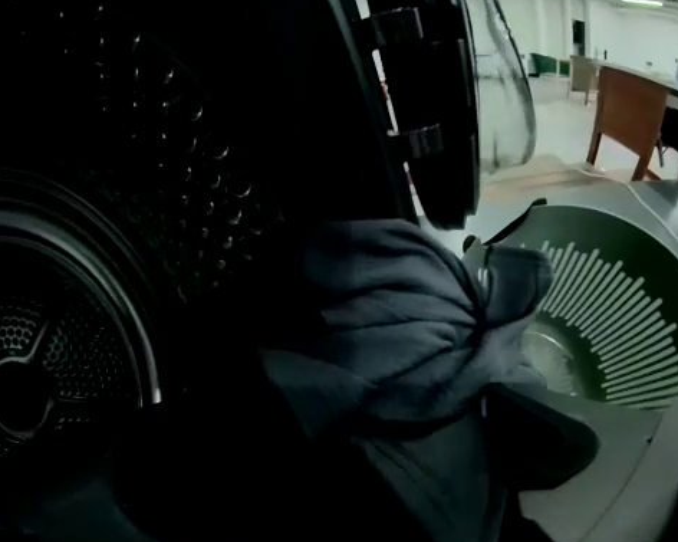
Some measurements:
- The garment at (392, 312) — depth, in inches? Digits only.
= 4.5
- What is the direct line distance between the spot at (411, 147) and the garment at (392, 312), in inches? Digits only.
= 3.8
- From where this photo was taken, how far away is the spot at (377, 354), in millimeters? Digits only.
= 105
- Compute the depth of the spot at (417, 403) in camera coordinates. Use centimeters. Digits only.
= 9.2
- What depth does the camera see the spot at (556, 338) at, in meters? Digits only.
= 0.300
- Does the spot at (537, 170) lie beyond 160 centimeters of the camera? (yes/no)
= no
